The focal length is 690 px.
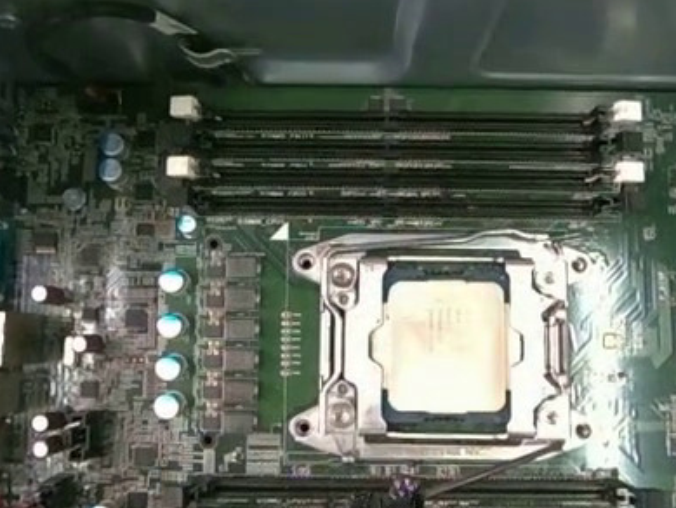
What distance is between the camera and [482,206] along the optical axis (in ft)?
0.79

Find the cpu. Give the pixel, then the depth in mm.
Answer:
(445, 334), 230 mm

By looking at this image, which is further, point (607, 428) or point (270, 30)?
point (607, 428)

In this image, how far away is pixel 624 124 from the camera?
230mm

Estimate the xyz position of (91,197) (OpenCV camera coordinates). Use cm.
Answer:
(-8.7, -2.0, 24.4)

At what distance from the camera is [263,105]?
9.76 inches

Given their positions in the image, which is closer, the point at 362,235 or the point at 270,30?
the point at 270,30

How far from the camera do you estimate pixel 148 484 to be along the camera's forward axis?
9.14 inches

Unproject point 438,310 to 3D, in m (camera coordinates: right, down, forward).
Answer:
(0.034, 0.019, 0.231)

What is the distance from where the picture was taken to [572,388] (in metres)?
0.23

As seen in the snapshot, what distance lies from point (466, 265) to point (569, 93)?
0.07 meters

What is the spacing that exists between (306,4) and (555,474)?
170 mm

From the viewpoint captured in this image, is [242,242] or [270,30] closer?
[270,30]

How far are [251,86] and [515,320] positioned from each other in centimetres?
12.4

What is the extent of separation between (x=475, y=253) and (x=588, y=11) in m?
0.09

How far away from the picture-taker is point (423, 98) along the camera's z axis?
24.7cm

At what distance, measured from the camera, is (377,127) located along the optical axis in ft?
0.80

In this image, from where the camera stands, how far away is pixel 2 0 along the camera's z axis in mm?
187
